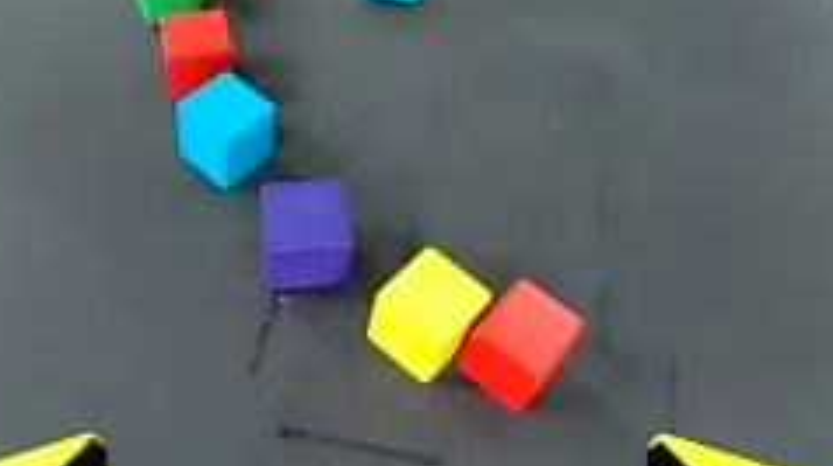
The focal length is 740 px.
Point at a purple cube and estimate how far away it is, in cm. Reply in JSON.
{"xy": [306, 211], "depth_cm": 26.7}
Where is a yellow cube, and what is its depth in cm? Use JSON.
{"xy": [432, 303], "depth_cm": 25.0}
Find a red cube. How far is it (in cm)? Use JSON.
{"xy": [526, 338], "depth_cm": 24.6}
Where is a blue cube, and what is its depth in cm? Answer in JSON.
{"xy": [222, 117], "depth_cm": 29.0}
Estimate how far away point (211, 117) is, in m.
0.29
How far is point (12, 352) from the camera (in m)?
0.24
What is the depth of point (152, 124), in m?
0.32
